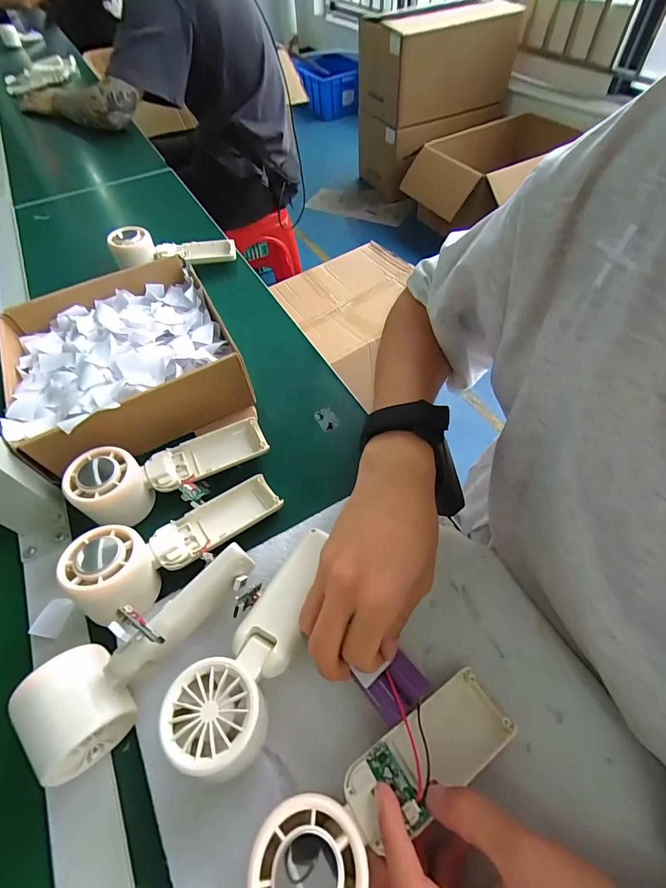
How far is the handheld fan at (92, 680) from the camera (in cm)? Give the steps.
Edge pixels: (12, 725), (254, 563)
Physical size ~ 19.9 cm
Size in pixels = sqrt((254 - 12)**2 + (725 - 563)**2) = 291 px
Focal length ~ 390 px
Depth = focal length * physical size / size in pixels = 390 * 19.9 / 291 = 26.7 cm
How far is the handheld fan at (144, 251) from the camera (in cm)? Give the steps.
Edge pixels: (109, 249), (233, 241)
Physical size ~ 17.9 cm
Size in pixels = sqrt((233 - 109)**2 + (249 - 241)**2) = 124 px
Depth = focal length * physical size / size in pixels = 390 * 17.9 / 124 = 56.3 cm
